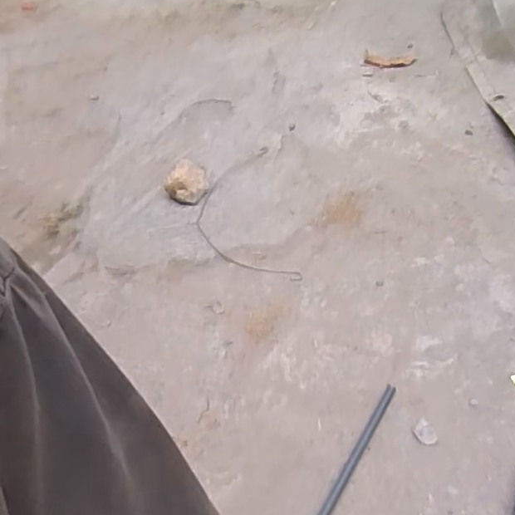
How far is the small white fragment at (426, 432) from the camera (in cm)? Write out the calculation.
Edges: (416, 423), (434, 445)
Physical size ≈ 3.0 cm
Size in pixels = sqrt((434 - 416)^2 + (445 - 423)^2) = 28 px
Focal length ≈ 510 px
Depth = focal length * physical size / size in pixels = 510 * 3.0 / 28 = 54.6 cm
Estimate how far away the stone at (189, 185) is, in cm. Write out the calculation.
Edges: (200, 166), (174, 201)
Physical size ≈ 6.9 cm
Size in pixels = sqrt((200 - 174)^2 + (201 - 166)^2) = 44 px
Depth = focal length * physical size / size in pixels = 510 * 6.9 / 44 = 80.0 cm
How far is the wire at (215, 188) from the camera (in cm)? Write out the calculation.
Edges: (261, 148), (297, 281)
Physical size ≈ 21.2 cm
Size in pixels = sqrt((297 - 261)^2 + (281 - 148)^2) = 138 px
Depth = focal length * physical size / size in pixels = 510 * 21.2 / 138 = 78.3 cm
